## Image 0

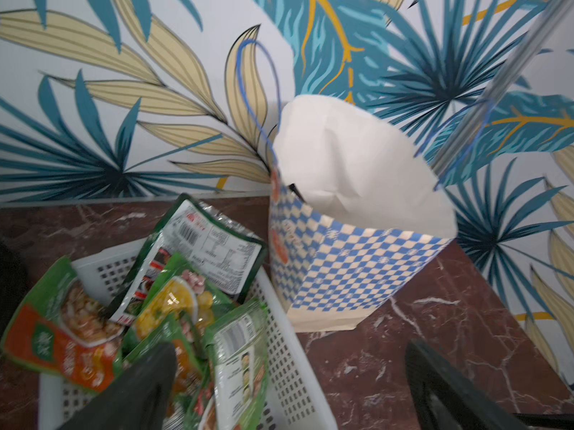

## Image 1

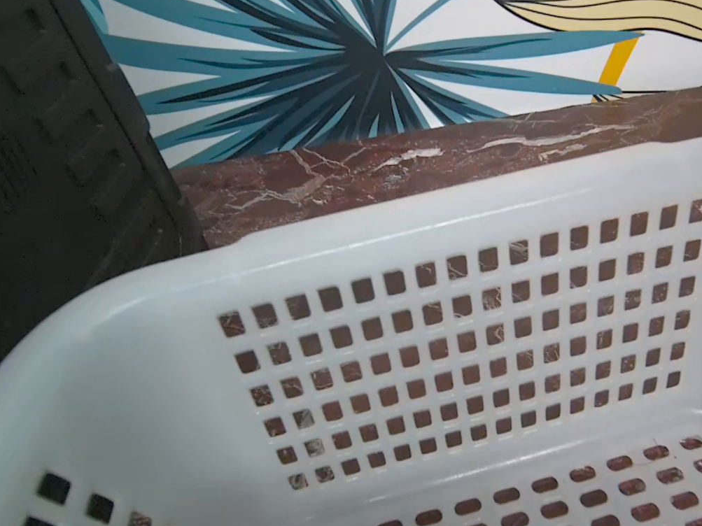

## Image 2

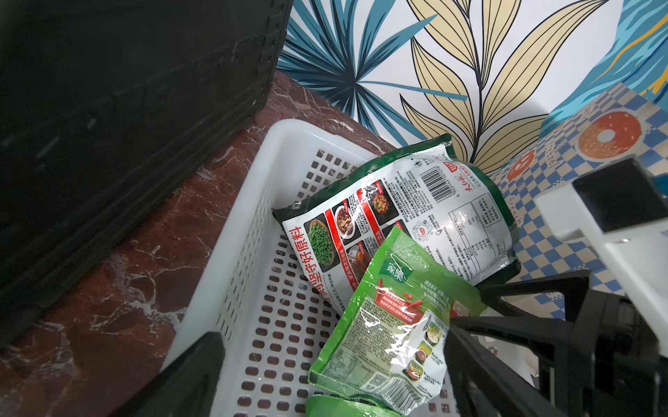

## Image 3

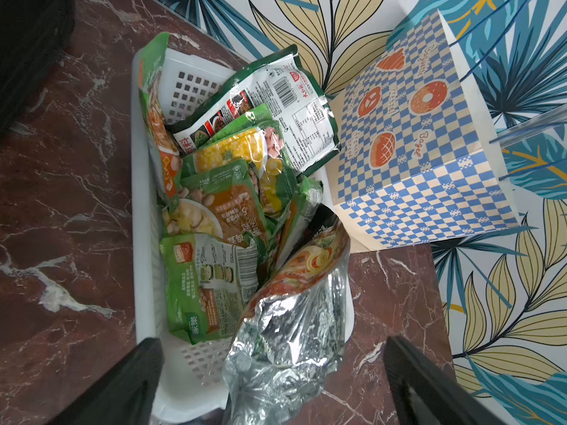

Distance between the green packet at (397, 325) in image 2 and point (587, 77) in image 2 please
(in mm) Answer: Just about 537 millimetres.
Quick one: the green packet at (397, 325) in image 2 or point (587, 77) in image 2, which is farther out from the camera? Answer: Point (587, 77) in image 2 is the more distant one.
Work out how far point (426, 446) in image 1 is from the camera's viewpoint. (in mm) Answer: I'd estimate 184 millimetres.
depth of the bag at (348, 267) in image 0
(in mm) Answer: Approximately 300 millimetres.
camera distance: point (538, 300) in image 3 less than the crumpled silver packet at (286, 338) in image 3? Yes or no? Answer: no
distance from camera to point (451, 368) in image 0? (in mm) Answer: Around 75 millimetres.
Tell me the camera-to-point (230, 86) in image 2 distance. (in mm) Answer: About 227 millimetres.
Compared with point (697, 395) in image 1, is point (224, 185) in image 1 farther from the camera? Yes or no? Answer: yes
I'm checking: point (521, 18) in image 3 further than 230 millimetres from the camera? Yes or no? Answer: yes
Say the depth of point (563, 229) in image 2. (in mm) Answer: Point (563, 229) in image 2 sits about 138 millimetres away.
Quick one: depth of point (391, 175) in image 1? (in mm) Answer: That's 365 millimetres.
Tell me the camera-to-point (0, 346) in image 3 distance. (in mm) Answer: Close to 201 millimetres.
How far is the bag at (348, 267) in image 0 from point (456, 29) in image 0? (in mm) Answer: About 546 millimetres apart.
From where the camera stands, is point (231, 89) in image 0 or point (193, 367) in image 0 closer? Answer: Going with point (193, 367) in image 0.
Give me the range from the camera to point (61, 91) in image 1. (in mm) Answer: Roughly 201 millimetres from the viewpoint.
